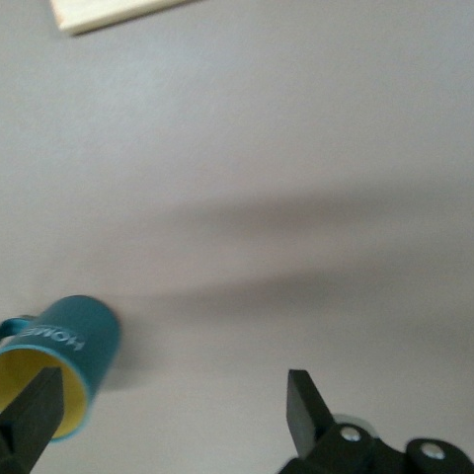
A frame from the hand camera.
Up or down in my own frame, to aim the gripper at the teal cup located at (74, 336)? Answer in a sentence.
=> Go down.
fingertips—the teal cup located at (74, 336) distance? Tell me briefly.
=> approx 0.150 m
